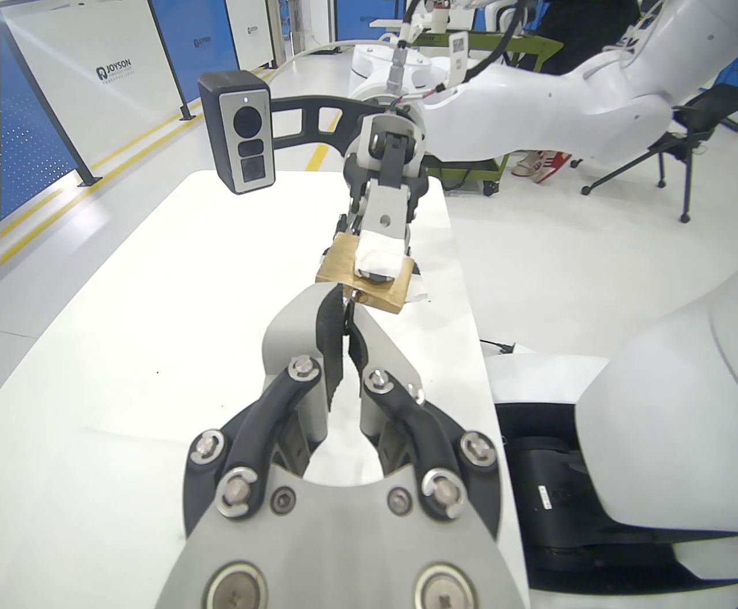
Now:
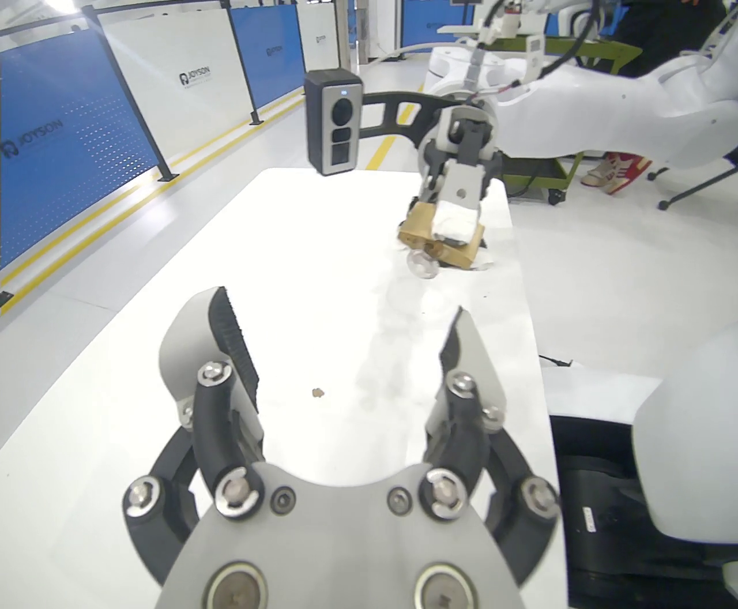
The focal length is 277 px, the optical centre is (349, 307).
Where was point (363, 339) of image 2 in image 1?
hidden
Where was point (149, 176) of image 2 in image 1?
[72, 179]
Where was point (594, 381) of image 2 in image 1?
[536, 365]
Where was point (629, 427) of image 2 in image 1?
[573, 406]
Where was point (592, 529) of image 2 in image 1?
[549, 506]
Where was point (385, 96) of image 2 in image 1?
[302, 100]
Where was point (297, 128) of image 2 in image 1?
hidden
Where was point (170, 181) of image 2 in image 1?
[93, 185]
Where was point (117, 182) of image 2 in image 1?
[35, 188]
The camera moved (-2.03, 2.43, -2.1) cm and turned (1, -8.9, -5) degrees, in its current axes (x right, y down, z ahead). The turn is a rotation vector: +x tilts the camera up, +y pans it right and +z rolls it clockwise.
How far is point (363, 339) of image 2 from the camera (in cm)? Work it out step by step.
Match in image 1: hidden, so can't triangulate
Estimated depth ≈ 35.5 cm
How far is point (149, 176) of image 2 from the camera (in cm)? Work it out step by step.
Match in image 1: (72, 179)
Lens distortion: too large to triangulate
Estimated depth ≈ 212.7 cm
